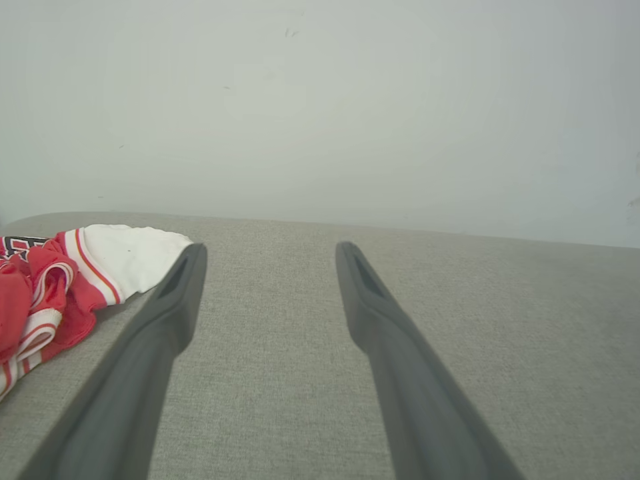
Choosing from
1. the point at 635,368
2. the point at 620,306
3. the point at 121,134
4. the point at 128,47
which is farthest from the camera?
the point at 121,134

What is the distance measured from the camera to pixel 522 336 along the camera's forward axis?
12.23 inches

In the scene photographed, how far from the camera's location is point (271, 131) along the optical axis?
0.594 meters

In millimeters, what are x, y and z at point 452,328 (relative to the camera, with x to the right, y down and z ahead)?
(118, 79, 307)

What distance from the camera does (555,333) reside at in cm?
32.1

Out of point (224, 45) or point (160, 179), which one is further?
point (160, 179)

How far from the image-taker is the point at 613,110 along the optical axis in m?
0.621

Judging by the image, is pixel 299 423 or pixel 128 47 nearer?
pixel 299 423

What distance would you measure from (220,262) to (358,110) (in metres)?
0.394

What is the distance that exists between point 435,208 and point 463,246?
0.813 ft

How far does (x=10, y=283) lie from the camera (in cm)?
21.1

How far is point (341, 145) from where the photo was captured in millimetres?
617

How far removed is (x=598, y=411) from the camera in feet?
0.826

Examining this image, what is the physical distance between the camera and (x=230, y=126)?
58.5cm

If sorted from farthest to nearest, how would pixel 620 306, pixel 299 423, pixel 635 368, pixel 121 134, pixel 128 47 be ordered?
pixel 121 134 → pixel 128 47 → pixel 620 306 → pixel 635 368 → pixel 299 423

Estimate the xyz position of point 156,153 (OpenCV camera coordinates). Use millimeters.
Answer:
(-319, -171, 598)

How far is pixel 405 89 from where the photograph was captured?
0.578 meters

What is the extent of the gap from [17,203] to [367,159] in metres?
0.759

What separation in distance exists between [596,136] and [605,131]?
0.018 m

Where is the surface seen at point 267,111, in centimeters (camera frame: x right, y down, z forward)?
(-9.6, -23.5, 57.7)

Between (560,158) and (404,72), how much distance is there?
0.358 meters

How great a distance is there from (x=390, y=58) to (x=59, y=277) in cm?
56.8

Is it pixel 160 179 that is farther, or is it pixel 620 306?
pixel 160 179
